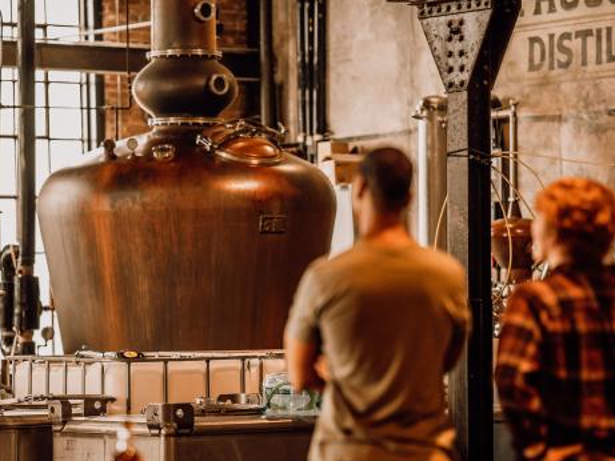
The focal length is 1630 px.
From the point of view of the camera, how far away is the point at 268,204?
11.1m

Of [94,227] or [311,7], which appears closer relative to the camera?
[94,227]

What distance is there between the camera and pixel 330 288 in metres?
4.03

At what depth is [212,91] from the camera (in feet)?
36.3

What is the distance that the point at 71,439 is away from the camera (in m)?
8.18

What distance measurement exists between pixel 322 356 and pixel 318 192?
24.0 feet

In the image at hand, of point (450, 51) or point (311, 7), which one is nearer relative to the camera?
point (450, 51)

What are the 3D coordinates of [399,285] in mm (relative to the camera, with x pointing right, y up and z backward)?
(228, -137, -4038)

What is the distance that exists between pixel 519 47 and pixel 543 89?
49 centimetres

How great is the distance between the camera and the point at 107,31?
1562 centimetres

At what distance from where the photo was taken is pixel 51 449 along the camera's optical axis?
8703 millimetres

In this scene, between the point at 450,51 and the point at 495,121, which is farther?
the point at 495,121

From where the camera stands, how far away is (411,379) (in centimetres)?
402

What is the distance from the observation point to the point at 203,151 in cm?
1114

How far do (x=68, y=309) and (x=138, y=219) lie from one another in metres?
1.02

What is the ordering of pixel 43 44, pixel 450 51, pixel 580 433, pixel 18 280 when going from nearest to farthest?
pixel 580 433 < pixel 450 51 < pixel 18 280 < pixel 43 44

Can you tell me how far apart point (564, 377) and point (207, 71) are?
7277mm

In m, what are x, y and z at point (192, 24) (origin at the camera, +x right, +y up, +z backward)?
(-0.78, 1.40, -11.03)

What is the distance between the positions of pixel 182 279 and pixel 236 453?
3.51m

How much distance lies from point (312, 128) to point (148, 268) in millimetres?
4924

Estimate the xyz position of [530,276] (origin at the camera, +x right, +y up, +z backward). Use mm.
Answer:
(1549, -320, -11313)

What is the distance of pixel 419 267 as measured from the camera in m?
4.07

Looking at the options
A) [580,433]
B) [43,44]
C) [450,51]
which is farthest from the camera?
[43,44]
